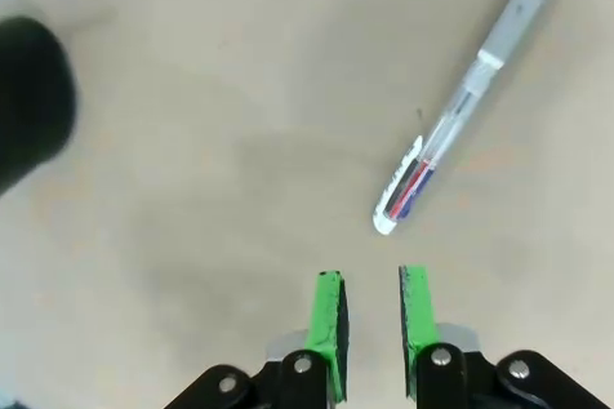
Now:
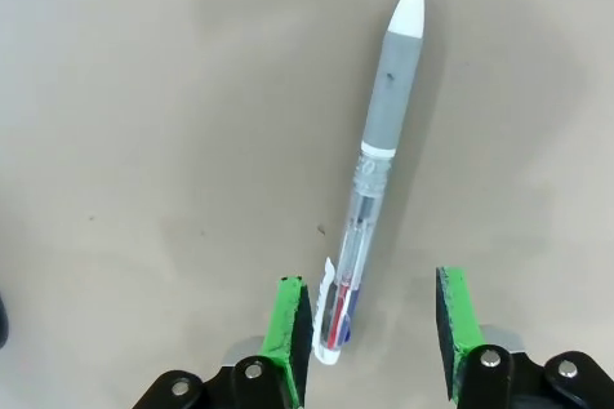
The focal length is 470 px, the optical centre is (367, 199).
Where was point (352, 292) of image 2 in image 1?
[428, 171]
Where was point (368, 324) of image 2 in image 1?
[425, 208]
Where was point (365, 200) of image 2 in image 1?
[468, 95]
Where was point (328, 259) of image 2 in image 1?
[419, 137]
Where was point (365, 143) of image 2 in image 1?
[483, 51]
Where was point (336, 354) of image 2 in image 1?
[393, 224]
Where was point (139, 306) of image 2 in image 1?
[227, 140]
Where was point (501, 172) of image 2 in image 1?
[567, 110]
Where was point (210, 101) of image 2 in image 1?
out of view
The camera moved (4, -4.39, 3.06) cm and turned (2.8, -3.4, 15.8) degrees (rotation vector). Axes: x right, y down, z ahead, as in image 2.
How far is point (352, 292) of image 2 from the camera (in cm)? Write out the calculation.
In image 1: (428, 171)
Lens distortion: small
Corrected for the turn = (428, 171) rotated by (-2.8, 3.4, -15.8) degrees = (449, 174)
Disparity in y = 174 - 292 = -118 px
Pixels from centre = 174 - 199 = -25 px
Depth = (focal length * move down - pixels from centre * move ahead) / disparity = (470 * (-4.39) - (-25) * 3.06) / (-118) = (-2063.3 - (-76.5)) / (-118) = -1986.8 / (-118) = 16.8 cm
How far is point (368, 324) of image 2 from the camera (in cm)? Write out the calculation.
In image 1: (425, 208)
Lens distortion: small
Corrected for the turn = (425, 208) rotated by (-2.8, 3.4, -15.8) degrees = (457, 211)
Disparity in y = 211 - 324 = -113 px
Pixels from centre = 211 - 199 = 12 px
Depth = (focal length * move down - pixels from centre * move ahead) / disparity = (470 * (-4.39) - 12 * 3.06) / (-113) = (-2063.3 - 36.72) / (-113) = -2100.02 / (-113) = 18.6 cm
